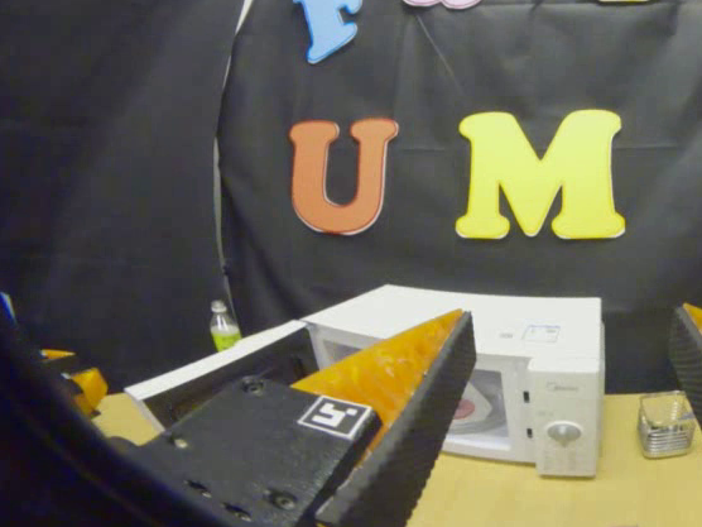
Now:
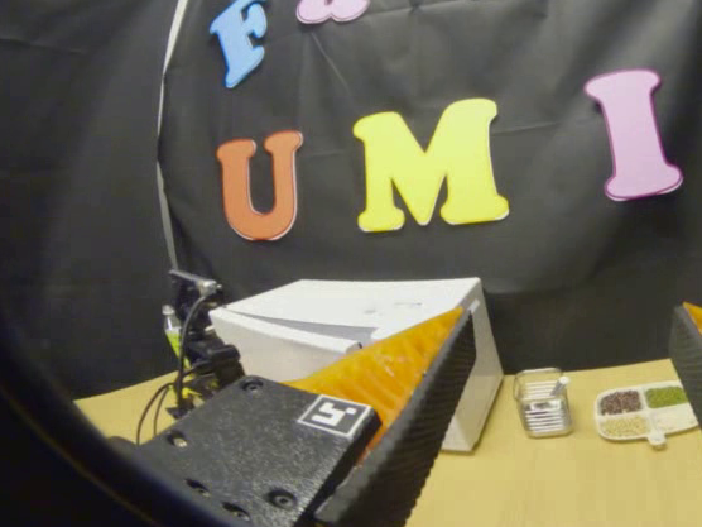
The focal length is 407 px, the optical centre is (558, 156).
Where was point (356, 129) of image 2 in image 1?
[463, 126]
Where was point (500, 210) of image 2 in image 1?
[616, 228]
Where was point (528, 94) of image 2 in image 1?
[652, 111]
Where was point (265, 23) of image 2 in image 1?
out of view
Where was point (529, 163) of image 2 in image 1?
[651, 183]
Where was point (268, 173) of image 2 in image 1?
[351, 162]
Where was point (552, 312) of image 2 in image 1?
[650, 334]
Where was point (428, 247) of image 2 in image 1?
[532, 259]
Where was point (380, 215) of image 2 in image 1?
[482, 221]
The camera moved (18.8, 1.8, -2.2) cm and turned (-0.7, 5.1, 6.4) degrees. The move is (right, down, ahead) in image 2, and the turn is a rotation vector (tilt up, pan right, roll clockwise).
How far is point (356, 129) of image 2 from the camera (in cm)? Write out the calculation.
In image 1: (463, 126)
Lens distortion: too large to triangulate
Depth ~ 89.2 cm
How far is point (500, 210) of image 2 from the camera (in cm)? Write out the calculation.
In image 1: (616, 228)
Lens distortion: too large to triangulate
Depth ~ 87.1 cm
